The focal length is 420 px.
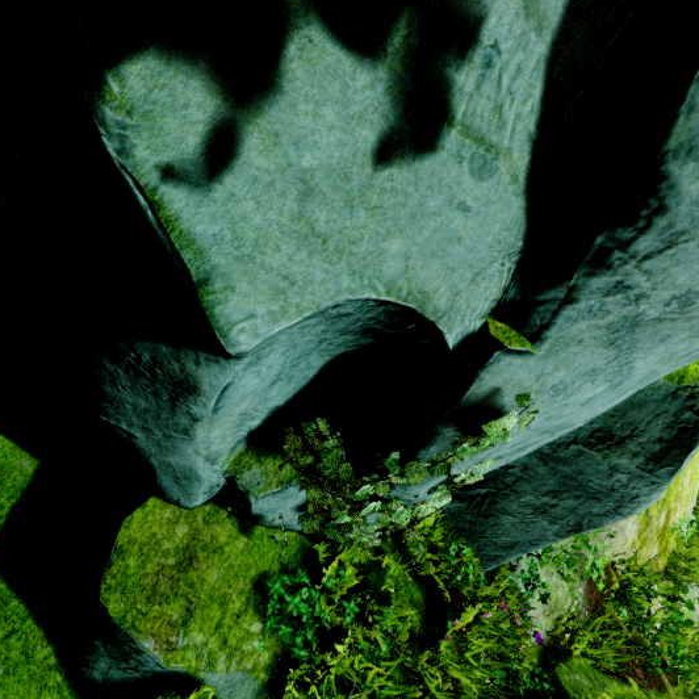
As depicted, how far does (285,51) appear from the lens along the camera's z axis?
5.09 feet

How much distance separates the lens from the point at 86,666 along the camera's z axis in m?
2.84

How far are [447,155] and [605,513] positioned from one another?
3.50 m

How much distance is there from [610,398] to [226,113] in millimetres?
2973

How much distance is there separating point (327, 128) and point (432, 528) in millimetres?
3818

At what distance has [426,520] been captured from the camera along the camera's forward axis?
406 centimetres

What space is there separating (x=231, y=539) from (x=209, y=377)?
63.9 inches

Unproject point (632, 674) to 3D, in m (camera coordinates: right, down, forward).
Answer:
(3.35, 3.85, 4.74)

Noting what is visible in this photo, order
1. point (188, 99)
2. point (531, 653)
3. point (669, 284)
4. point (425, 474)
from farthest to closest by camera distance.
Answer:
point (531, 653) > point (425, 474) > point (669, 284) > point (188, 99)

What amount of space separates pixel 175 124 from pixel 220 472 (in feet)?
7.67

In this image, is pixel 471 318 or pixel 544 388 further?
pixel 544 388

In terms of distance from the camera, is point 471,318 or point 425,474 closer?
point 471,318

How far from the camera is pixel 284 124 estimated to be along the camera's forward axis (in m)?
1.64

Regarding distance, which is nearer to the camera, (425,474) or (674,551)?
(425,474)

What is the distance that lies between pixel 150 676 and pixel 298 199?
3.08 meters

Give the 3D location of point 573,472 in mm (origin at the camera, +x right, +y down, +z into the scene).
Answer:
(1984, 1092, 3622)

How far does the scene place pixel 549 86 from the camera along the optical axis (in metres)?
1.91

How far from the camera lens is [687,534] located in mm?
6090

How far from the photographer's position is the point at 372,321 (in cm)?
236

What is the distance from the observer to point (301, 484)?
3.18 metres

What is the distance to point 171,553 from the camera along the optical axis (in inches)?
117

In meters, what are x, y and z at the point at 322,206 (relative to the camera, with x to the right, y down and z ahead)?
(-0.11, -0.60, 1.81)

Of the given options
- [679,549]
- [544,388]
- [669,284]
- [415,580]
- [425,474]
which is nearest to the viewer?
[669,284]
